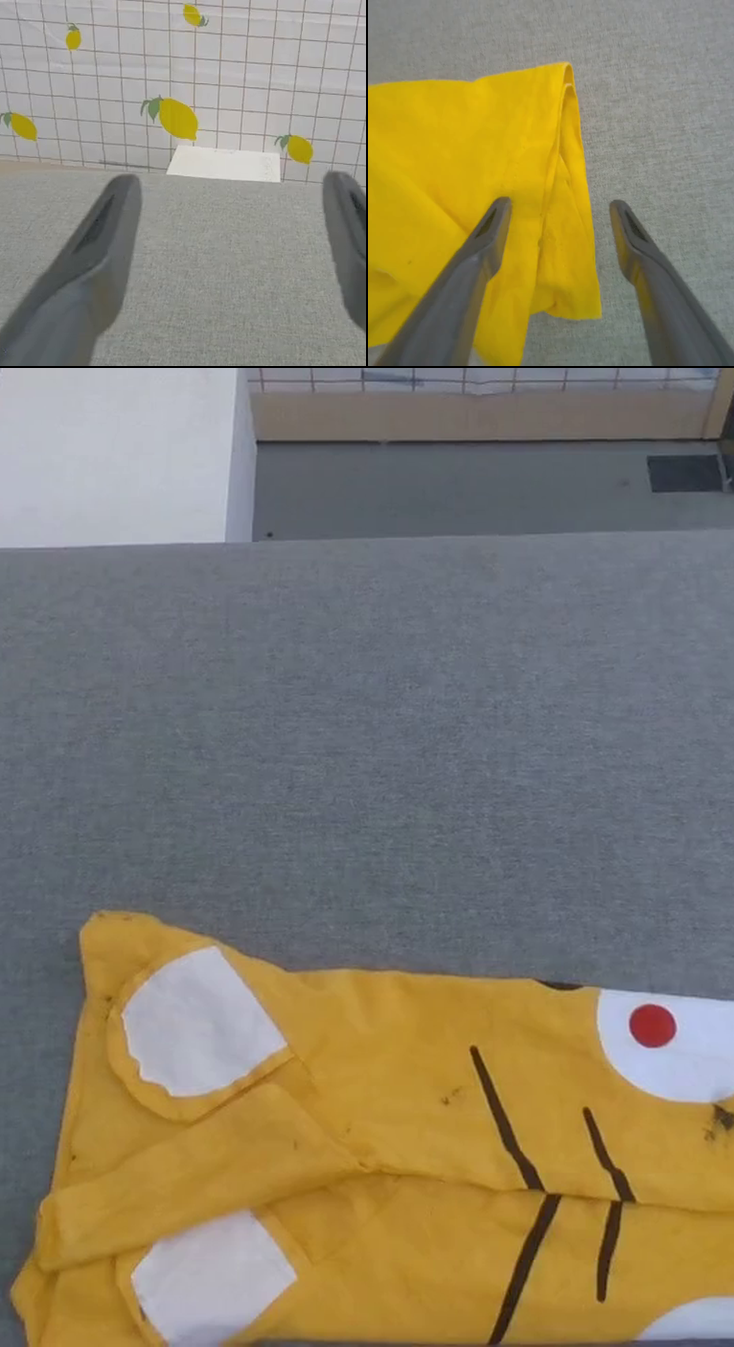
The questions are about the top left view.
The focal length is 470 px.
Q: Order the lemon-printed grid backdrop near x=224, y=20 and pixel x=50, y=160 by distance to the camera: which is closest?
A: lemon-printed grid backdrop near x=224, y=20
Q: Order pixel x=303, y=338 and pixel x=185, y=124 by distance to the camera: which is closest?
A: pixel x=303, y=338
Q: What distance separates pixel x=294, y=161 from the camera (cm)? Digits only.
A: 98.0
